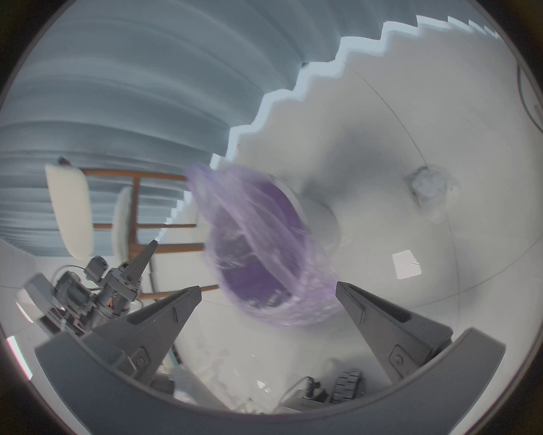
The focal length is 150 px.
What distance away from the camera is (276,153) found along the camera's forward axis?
1.614 feet

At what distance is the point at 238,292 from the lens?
246 mm

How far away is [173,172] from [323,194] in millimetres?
728

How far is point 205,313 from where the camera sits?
2.758ft

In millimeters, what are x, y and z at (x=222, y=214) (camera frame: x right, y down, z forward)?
(-97, -6, 284)

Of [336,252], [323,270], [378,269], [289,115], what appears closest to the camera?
[323,270]

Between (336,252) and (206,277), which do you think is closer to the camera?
(336,252)

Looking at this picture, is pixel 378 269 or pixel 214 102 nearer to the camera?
pixel 378 269

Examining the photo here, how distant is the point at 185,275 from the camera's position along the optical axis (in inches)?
41.40

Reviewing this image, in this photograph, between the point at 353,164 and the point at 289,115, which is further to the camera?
the point at 289,115

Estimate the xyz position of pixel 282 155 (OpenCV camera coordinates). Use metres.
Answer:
(0.038, -0.213, 0.475)

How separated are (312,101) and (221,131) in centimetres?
41.8

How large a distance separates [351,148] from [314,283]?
0.349 meters

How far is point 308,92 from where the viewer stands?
0.407m

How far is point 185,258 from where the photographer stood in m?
1.042

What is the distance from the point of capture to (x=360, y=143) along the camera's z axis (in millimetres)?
316

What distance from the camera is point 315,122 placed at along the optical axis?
1.300 feet

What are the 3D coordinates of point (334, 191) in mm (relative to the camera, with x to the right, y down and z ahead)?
(167, -70, 364)

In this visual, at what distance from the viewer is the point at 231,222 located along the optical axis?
28.9cm

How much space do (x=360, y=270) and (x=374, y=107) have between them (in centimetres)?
42.9

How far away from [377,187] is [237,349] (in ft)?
3.134

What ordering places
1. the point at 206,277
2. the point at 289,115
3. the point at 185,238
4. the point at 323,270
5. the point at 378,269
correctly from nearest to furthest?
1. the point at 323,270
2. the point at 378,269
3. the point at 289,115
4. the point at 206,277
5. the point at 185,238

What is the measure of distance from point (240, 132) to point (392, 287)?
79.8cm
